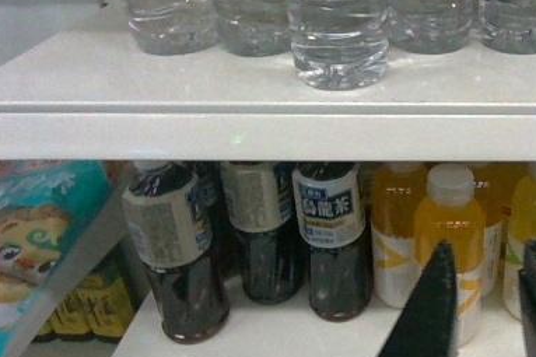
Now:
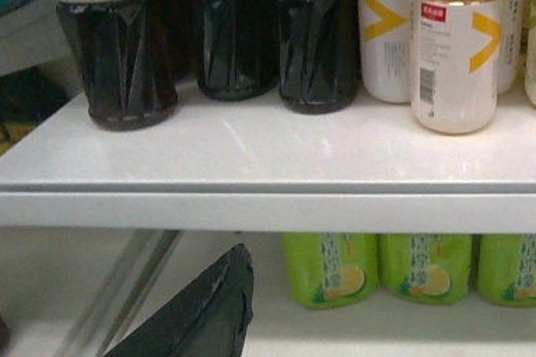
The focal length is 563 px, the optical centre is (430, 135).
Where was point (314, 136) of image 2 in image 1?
[338, 348]
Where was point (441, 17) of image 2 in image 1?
hidden
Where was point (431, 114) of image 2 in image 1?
hidden
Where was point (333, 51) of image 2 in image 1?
[353, 279]
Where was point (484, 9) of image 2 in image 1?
[469, 275]
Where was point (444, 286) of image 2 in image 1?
out of view
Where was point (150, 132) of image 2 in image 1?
[211, 344]
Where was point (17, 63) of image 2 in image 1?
[95, 262]
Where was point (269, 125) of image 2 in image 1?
[303, 334]
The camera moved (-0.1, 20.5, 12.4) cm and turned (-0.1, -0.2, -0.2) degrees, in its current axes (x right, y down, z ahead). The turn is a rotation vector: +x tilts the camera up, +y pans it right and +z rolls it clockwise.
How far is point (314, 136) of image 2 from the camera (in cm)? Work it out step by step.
In image 1: (338, 348)
Lens distortion: small
Corrected for the turn = (338, 348) rotated by (0.1, 0.2, 0.2) degrees = (339, 346)
Disparity in y = 346 − 136 = 210 px
Pixels from centre = 346 − 135 = 211 px
Depth = (focal length × move down − pixels from centre × move ahead) / disparity = (563 × 20.5 − 211 × 12.4) / 210 = (11541.5 − 2616.4) / 210 = 8925.1 / 210 = 42.5 cm
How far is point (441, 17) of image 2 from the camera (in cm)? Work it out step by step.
In image 1: hidden, so can't triangulate
Estimated depth ≈ 37.0 cm
